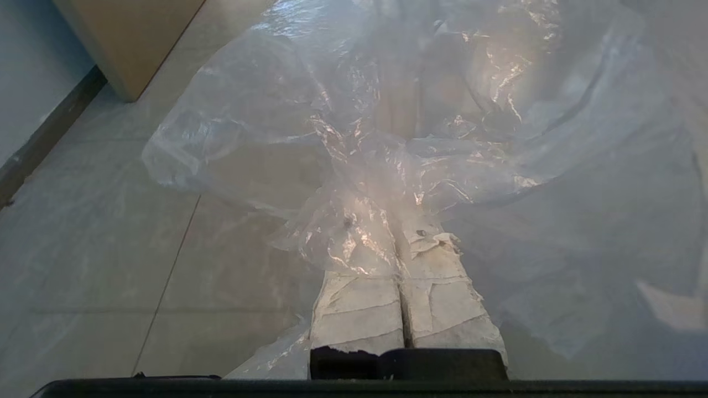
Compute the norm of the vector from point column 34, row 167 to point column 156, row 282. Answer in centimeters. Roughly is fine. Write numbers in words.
Sixty-nine centimetres.
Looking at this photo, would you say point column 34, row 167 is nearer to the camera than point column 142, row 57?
Yes.
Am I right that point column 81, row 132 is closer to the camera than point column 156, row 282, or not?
No.
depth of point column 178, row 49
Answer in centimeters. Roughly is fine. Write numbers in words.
One hundred sixty-one centimetres.
